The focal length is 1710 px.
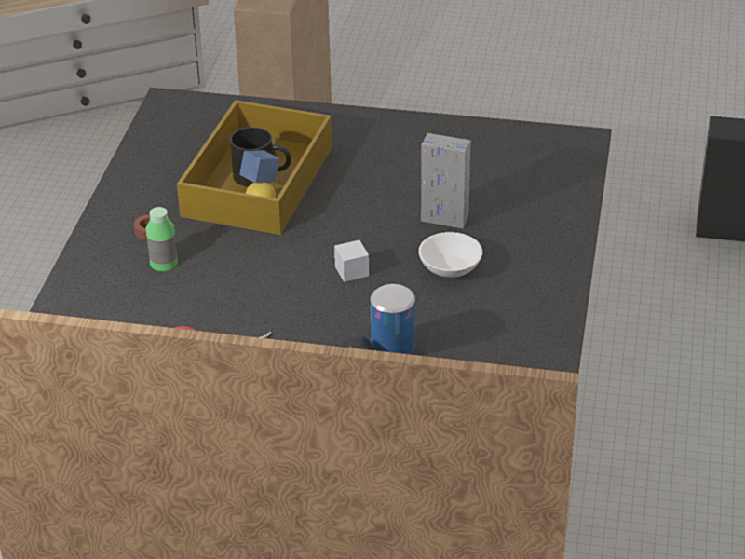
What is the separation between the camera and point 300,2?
4391mm

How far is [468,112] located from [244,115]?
5.804 ft

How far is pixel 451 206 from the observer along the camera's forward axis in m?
3.141

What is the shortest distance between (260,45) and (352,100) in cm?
80.8

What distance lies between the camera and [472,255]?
10.087 ft

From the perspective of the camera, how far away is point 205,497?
2824 millimetres

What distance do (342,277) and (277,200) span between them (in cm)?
19.4

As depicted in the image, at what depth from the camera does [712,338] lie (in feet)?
13.915

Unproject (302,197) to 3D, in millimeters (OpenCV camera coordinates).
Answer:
(-134, -157, 3247)

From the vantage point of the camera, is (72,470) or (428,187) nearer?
(72,470)

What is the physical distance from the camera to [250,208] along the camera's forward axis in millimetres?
3140

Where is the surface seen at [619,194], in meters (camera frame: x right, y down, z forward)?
(0.685, -0.236, 4.730)

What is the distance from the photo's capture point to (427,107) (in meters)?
5.090

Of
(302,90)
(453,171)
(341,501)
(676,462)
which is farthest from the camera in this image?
(302,90)

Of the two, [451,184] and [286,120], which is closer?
[451,184]

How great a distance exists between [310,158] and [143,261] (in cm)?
38.9

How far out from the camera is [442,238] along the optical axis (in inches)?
121.82
